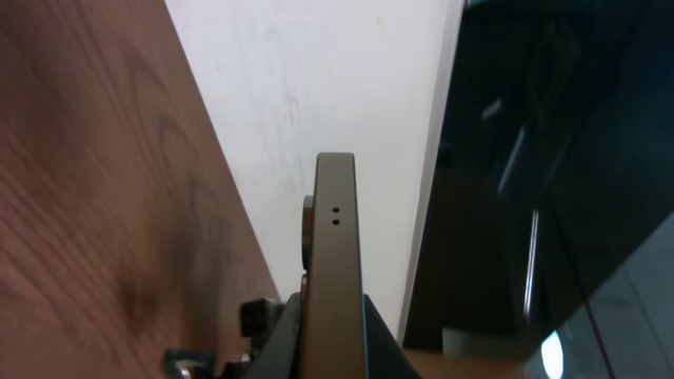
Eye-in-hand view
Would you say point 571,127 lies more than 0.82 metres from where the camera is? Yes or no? No
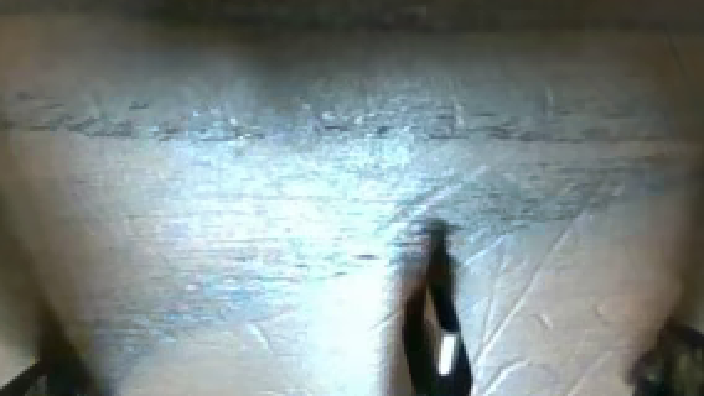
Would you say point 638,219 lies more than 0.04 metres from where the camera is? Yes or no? Yes
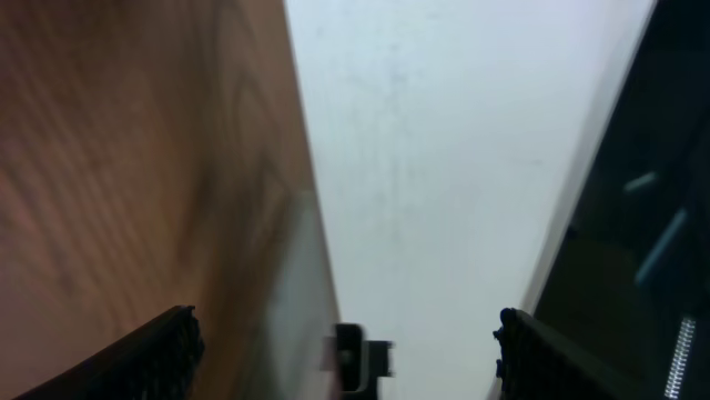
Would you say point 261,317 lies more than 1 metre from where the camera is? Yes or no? No
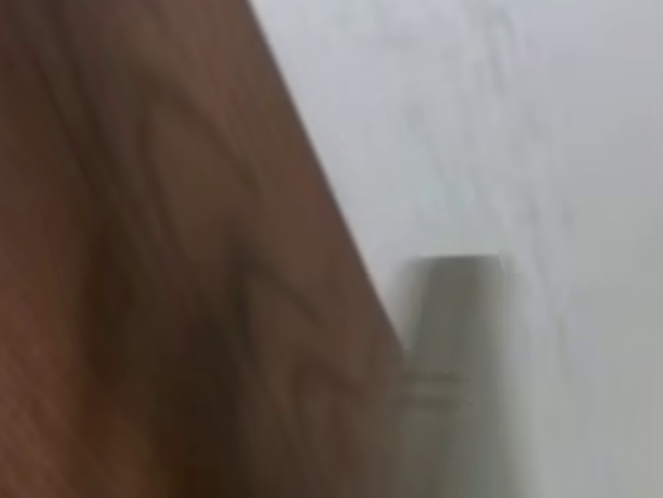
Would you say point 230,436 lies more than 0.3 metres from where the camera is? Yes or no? Yes
